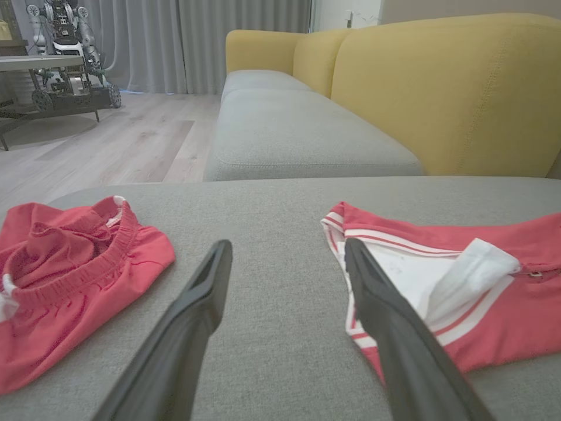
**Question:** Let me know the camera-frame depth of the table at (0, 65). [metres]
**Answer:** 1.479 m

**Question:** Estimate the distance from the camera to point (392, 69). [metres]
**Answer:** 0.953 m

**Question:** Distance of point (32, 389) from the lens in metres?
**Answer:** 0.188 m

